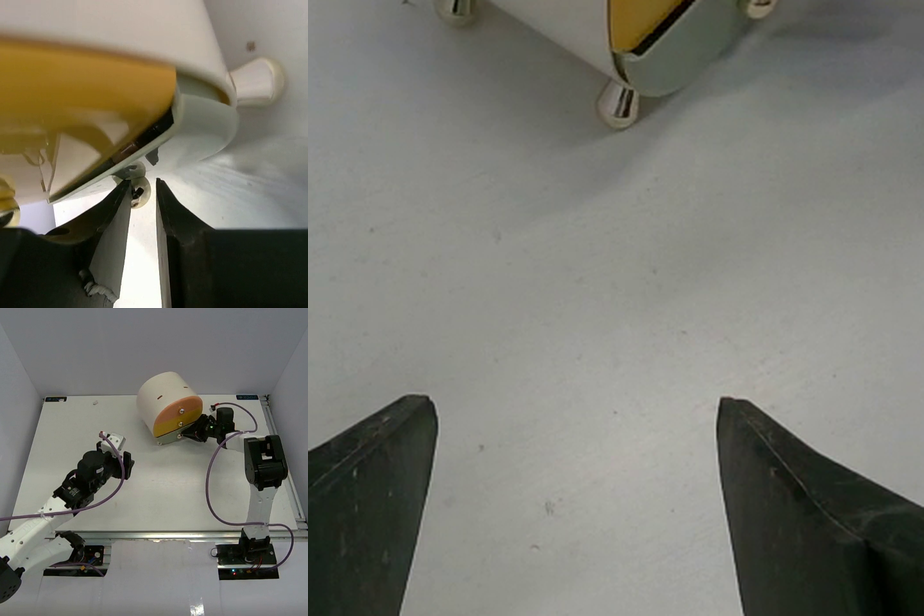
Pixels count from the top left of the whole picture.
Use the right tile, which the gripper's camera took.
The z-distance from the camera to the white worktop at column 576, row 241 is 39 cm.
The range from the camera to point column 618, row 164 is 41 cm.
The distance between the lens and point column 708, row 297 is 38 cm.
Measured from the camera, point column 683, row 384 is 36 cm away.
